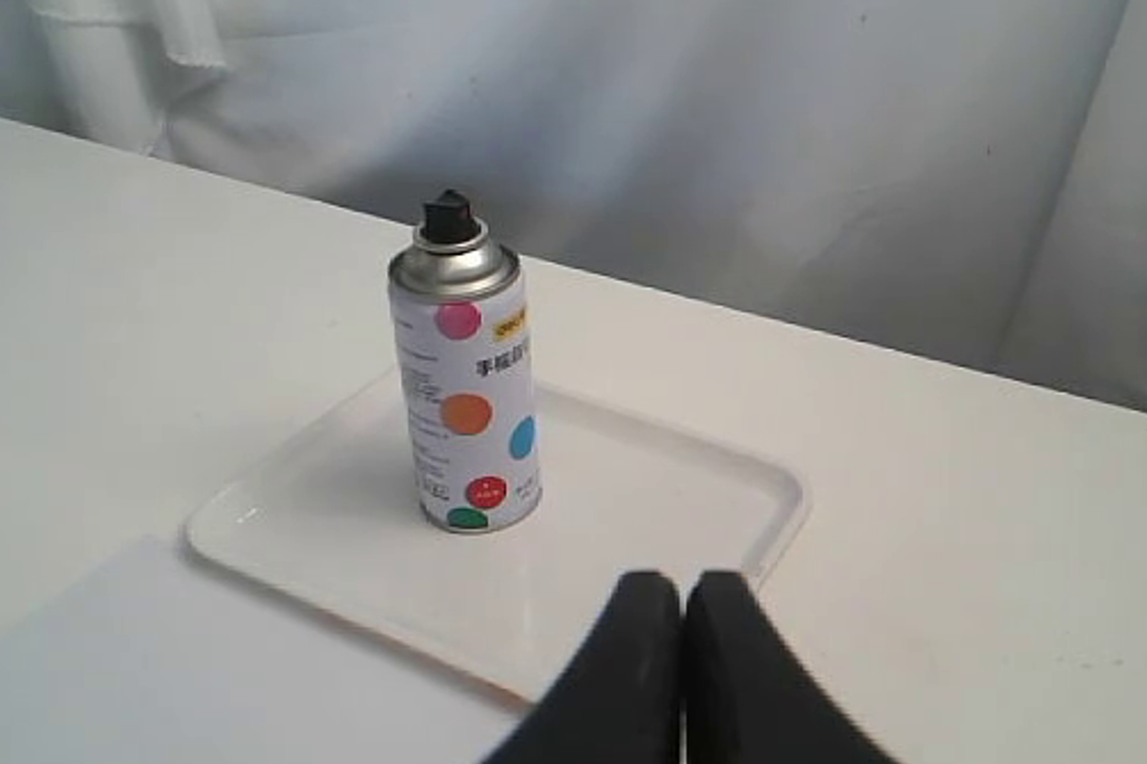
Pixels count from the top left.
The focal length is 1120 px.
Let's figure out how wide the can at column 457, row 290 is.
5.6cm

What distance separates the can at column 457, row 290 from the camera?
46.0cm

Work out how far the can at column 457, row 290 is from the black nozzle at column 452, row 224.
2.8cm

